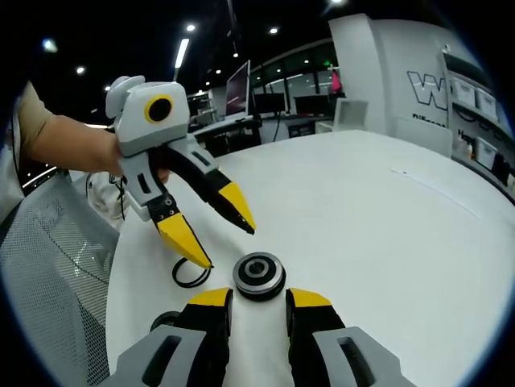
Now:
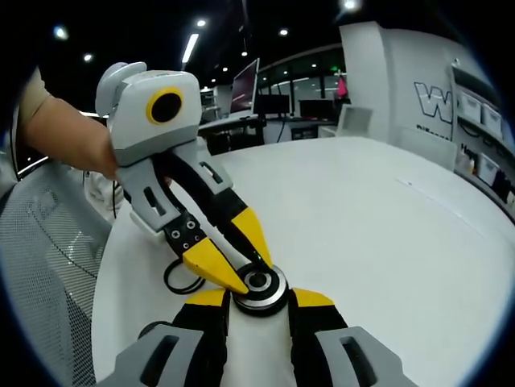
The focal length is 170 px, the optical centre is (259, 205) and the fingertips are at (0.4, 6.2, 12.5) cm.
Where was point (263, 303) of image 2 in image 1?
[260, 288]
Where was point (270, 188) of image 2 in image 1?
[267, 185]
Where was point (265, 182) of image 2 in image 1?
[262, 180]
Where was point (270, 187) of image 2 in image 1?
[267, 185]
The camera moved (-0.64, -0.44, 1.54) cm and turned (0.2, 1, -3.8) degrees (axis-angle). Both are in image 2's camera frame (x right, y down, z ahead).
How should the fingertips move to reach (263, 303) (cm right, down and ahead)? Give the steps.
Same point in image 1: (260, 288)
Lens distortion: too large to triangulate
Estimated depth ≈ 10.2 cm
Right of the camera ≈ 0.2 cm
Down from the camera ≈ 6.7 cm
From the fingertips = (right, down, depth) - fingertips = (0.2, 6.7, 10.2) - (0.4, 6.2, 12.5) = (-0.2, 0.5, -2.3) cm
Between the fingers? yes
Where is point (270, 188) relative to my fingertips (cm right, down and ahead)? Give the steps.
Same point in image 1: (267, 185)
Lens distortion: small
With the camera's turn undone = (267, 185) rotated by (-0.2, -1, 3.8) degrees = (265, 186)
Shift in x = 265 - 270 = -5 px, too small to triangulate
Estimated depth ≈ 29.3 cm
Right of the camera = (x - centre x) * depth / focal length = (270 - 259) * 29.3 / 170 = 1.9 cm
Down from the camera = (y - centre y) * depth / focal length = (188 - 205) * 29.3 / 170 = -2.9 cm
From the fingertips = (right, down, depth) - fingertips = (1.9, -2.9, 29.3) - (0.4, 6.2, 12.5) = (1.5, -9.1, 16.8) cm
Between the fingers? no
